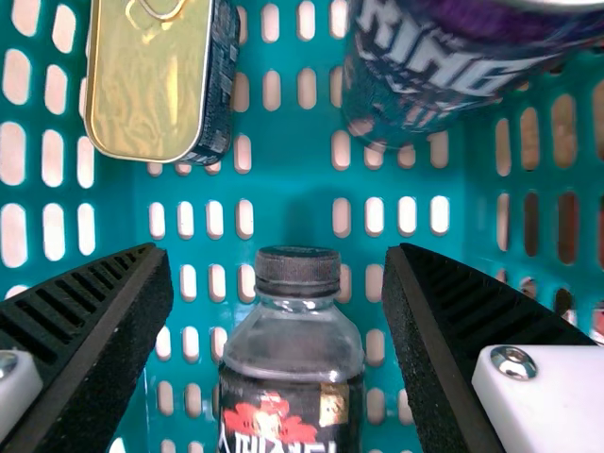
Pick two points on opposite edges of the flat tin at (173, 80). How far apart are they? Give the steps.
Physical size ≈ 6.7 cm
Endpoints: (87, 78), (232, 83)
Size in pixels = √((232 − 87)² + (83 − 78)²) = 145 px
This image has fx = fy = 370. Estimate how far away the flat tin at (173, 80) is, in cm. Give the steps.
Depth = focal length × physical size ÷ size in pixels = 370 × 6.7 ÷ 145 = 17.1 cm
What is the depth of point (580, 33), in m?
0.06
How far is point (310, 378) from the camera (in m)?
0.15
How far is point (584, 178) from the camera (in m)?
0.12
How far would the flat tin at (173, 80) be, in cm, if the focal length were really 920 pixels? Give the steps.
Depth = focal length × physical size ÷ size in pixels = 920 × 6.7 ÷ 145 = 42.5 cm
